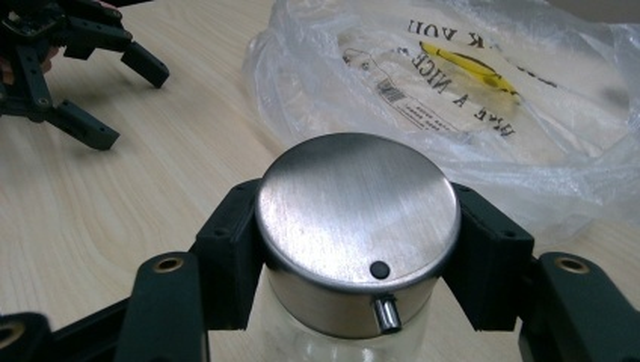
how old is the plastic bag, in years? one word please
unknown
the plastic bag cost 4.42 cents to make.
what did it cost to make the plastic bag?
4.42 cents
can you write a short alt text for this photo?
a black gripper holds a clear container by its shiny metal lid, with a crumpled plastic bag behind it.
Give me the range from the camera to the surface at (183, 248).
204 millimetres
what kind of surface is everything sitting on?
a light wood-grain table
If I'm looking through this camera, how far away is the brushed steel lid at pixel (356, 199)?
72 millimetres
